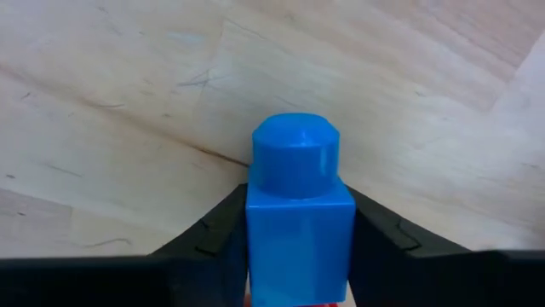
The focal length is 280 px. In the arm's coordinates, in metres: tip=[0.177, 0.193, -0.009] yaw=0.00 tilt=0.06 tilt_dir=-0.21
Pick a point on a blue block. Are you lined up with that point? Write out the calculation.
Blue block: at (300, 201)
Where the gripper would land: (298, 199)
Offset right in the image ≈ -0.003 m
Offset up in the image ≈ 0.014 m
Image right, in the arm's axes = (cos(yaw), sin(yaw)) = (cos(0.00), sin(0.00)) = (1.000, 0.000)
Image up, in the arm's axes = (-sin(yaw), cos(yaw)) = (0.000, 1.000)
Move = offset right · image right + offset up · image up = -0.003 · (1.000, 0.000) + 0.014 · (0.000, 1.000) = (-0.003, 0.014) m
Target = tip + move = (0.177, 0.193) + (-0.003, 0.014) = (0.174, 0.207) m
Distance to move = √((-0.003)² + 0.014²) = 0.014 m
Lined up (within 0.02 m)? 0.014 < 0.02, so yes
